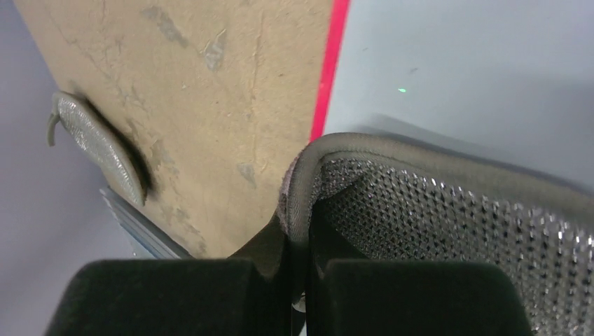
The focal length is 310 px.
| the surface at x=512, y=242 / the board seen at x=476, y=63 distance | 53mm |
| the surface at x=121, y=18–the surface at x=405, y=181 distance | 204mm |
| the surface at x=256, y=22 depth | 126mm |
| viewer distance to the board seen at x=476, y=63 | 82mm |
